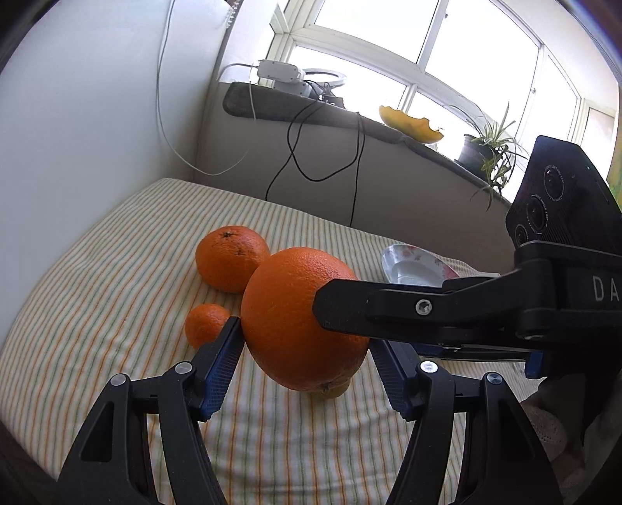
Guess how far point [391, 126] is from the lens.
roughly 0.527m
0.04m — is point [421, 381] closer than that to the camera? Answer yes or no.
no
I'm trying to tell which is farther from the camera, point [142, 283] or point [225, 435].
point [142, 283]
